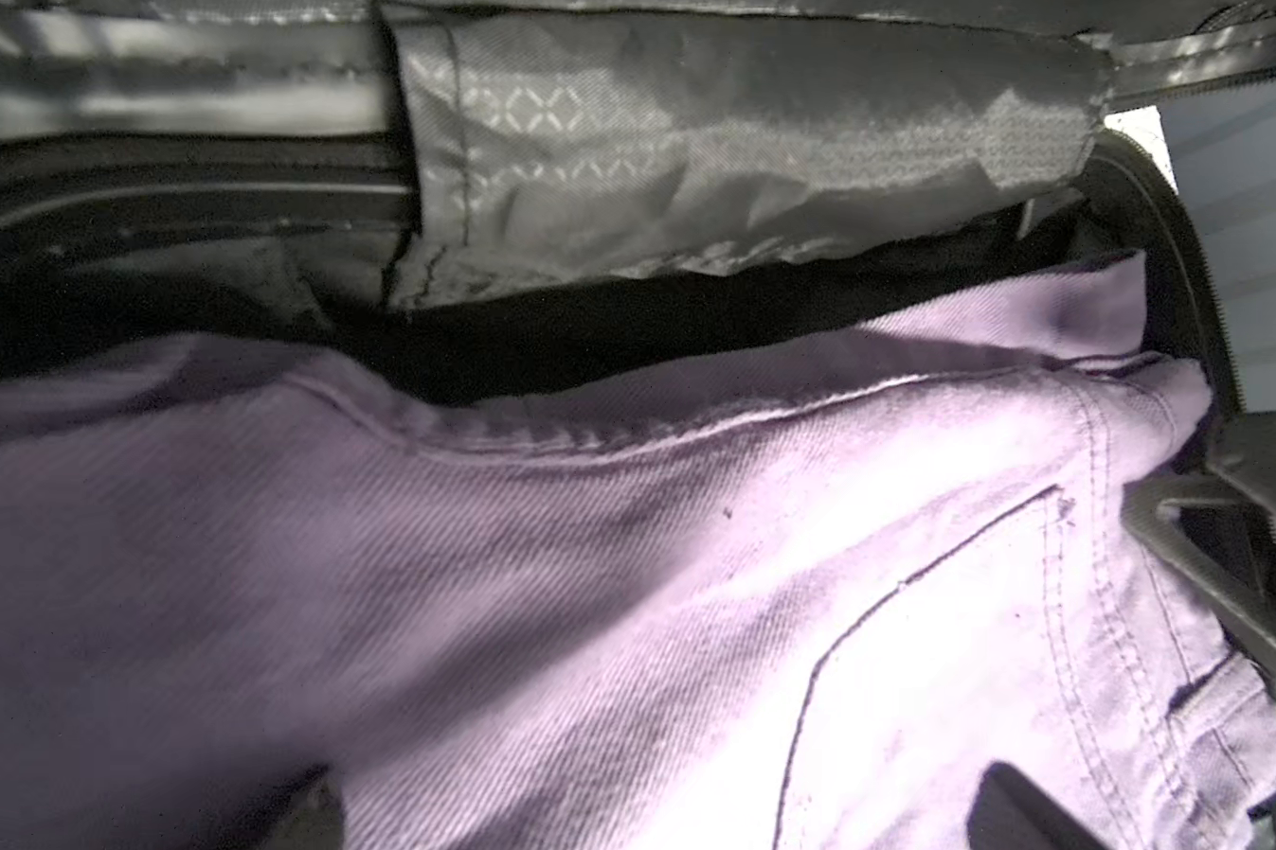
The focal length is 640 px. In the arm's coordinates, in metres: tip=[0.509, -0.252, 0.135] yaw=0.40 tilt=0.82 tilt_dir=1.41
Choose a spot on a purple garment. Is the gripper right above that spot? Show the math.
Purple garment: pixel (658, 632)
Spot straight below the gripper: (589, 770)
Offset right in the image ≈ 0.015 m
Offset up in the image ≈ 0.021 m
Image right, in the arm's axes = (cos(yaw), sin(yaw)) = (cos(0.40), sin(0.40)) = (0.921, 0.389)
Image up, in the arm's axes = (-sin(yaw), cos(yaw)) = (-0.389, 0.921)
Move = offset right × image right + offset up × image up = 0.015 × (0.921, 0.389) + 0.021 × (-0.389, 0.921) = (0.006, 0.025) m
New position = tip + move = (0.509, -0.252) + (0.006, 0.025) = (0.515, -0.227) m
Distance to move = √(0.006² + 0.025²) = 0.026 m
Lined up (within 0.02 m)? 0.026 ≥ 0.02, so no
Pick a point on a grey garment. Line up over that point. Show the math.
Grey garment: pixel (627, 147)
Spot straight below the gripper: (589, 770)
Offset right in the image ≈ -0.002 m
Offset up in the image ≈ 0.103 m
Image right, in the arm's axes = (cos(yaw), sin(yaw)) = (cos(0.40), sin(0.40)) = (0.921, 0.389)
Image up, in the arm's axes = (-sin(yaw), cos(yaw)) = (-0.389, 0.921)
Move = offset right × image right + offset up × image up = -0.002 × (0.921, 0.389) + 0.103 × (-0.389, 0.921) = (-0.042, 0.094) m
New position = tip + move = (0.509, -0.252) + (-0.042, 0.094) = (0.467, -0.158) m
Distance to move = √((-0.042)² + 0.094²) = 0.103 m
Lined up already (within 0.02 m)? 0.103 ≥ 0.02, so no
